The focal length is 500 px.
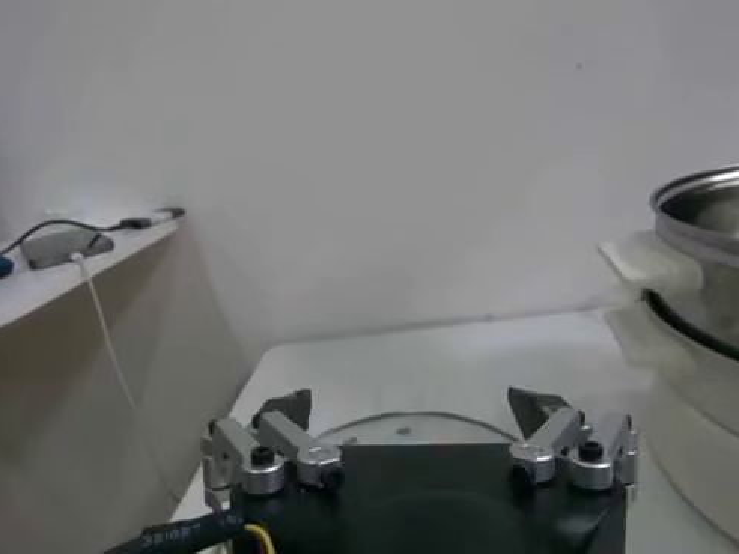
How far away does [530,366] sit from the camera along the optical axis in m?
0.588

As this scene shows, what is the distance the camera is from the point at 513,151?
2.111 feet

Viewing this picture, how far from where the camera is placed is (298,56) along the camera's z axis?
0.635 metres

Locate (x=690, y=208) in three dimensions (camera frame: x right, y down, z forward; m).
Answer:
(0.271, -0.058, 0.412)

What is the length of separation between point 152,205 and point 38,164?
173 millimetres

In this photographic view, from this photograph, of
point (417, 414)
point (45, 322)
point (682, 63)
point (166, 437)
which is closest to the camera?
point (417, 414)

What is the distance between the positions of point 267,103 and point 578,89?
1.302 feet

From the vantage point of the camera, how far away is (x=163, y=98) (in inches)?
26.47

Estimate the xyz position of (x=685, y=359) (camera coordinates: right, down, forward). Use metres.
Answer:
(0.210, 0.054, 0.321)

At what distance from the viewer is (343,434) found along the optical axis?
516 millimetres

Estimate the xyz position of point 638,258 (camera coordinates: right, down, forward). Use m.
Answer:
(0.186, -0.013, 0.336)

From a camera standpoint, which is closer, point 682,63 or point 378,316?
point 682,63

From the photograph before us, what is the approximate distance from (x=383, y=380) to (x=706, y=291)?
1.272ft

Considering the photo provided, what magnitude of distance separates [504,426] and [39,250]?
0.530 metres

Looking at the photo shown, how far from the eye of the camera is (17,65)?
26.73 inches

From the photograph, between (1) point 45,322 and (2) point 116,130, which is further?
(1) point 45,322

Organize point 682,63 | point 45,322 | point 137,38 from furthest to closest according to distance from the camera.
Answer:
point 45,322, point 137,38, point 682,63

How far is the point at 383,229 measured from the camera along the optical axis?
0.699 meters

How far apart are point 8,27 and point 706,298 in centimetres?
84.6

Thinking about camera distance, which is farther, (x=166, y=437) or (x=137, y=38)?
(x=166, y=437)

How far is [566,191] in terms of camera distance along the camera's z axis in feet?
2.143

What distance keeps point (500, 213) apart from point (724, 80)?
0.999 feet

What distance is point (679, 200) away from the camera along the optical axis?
40.4cm
